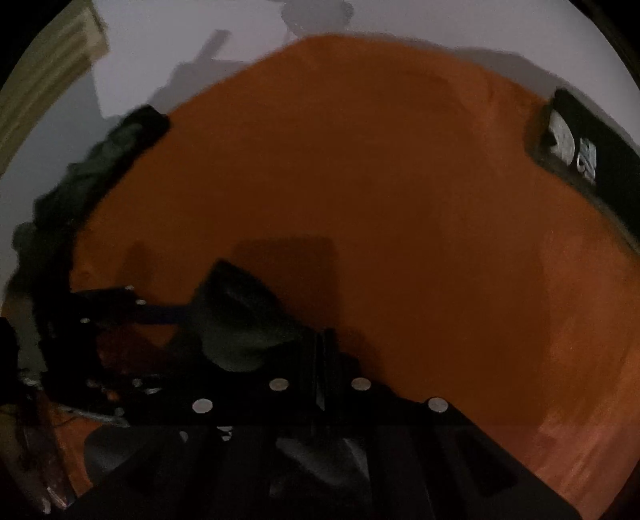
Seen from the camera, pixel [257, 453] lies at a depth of 53 millimeters.
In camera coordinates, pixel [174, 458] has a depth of 44 millimeters.
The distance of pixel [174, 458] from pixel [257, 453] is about 24 millimeters.
